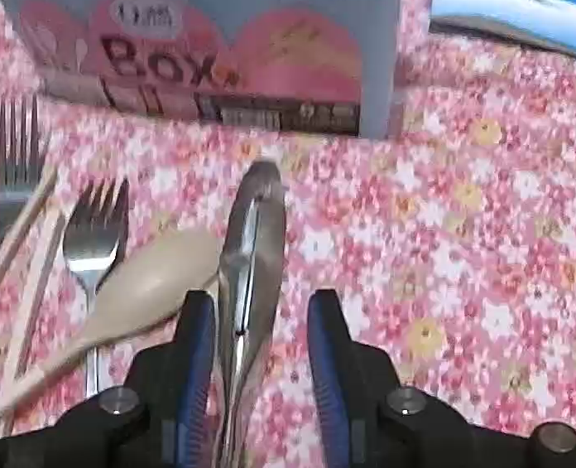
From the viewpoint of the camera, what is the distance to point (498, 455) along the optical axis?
0.075 m

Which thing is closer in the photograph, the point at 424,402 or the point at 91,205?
the point at 424,402

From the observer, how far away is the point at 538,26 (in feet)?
0.740

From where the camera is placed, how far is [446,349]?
0.158m

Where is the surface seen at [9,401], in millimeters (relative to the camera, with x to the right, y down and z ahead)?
(-93, 60, 149)

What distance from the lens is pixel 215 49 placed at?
184mm

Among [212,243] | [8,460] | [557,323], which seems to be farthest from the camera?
[212,243]

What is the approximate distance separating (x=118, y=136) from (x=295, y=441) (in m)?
0.153

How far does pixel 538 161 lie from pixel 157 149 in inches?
6.57

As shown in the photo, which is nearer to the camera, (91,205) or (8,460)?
(8,460)

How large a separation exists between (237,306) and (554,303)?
111mm

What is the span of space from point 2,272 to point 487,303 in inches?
7.31

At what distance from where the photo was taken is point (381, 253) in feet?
0.587

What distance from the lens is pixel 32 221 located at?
0.199 meters

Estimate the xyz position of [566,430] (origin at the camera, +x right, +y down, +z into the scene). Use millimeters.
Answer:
(46, 34, 71)

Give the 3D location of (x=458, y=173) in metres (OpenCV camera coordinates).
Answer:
(0.069, -0.023, 0.195)

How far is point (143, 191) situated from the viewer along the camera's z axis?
0.665ft

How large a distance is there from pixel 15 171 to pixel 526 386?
0.229m

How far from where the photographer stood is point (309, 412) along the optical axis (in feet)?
0.502

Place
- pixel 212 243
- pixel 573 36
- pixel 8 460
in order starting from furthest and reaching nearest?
pixel 573 36
pixel 212 243
pixel 8 460

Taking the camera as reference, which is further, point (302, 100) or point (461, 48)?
point (461, 48)

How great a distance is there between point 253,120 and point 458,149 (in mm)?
90

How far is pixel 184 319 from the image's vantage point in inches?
4.34
